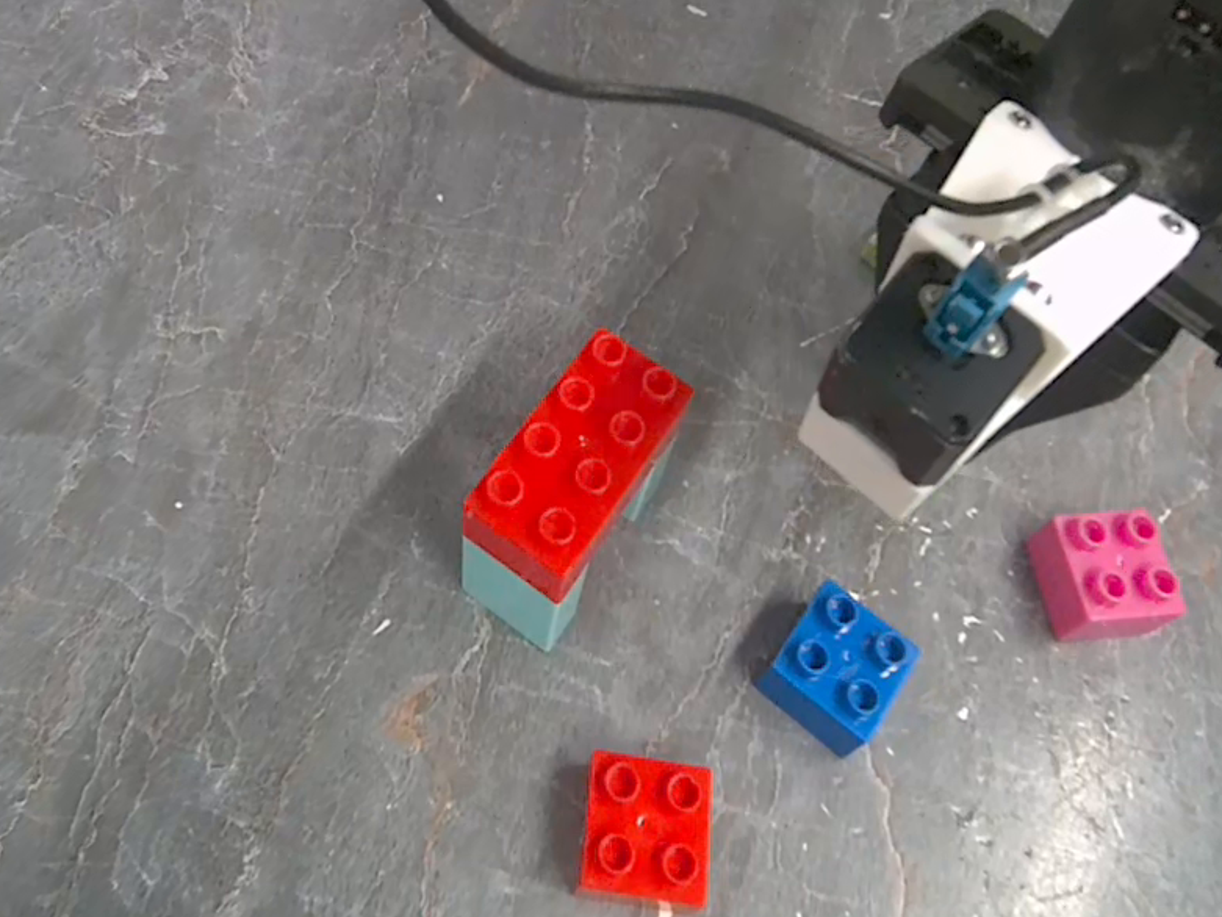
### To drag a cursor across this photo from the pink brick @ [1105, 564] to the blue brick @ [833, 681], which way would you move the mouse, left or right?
Left.

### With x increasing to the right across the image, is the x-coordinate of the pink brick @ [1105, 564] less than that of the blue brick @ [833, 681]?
No.

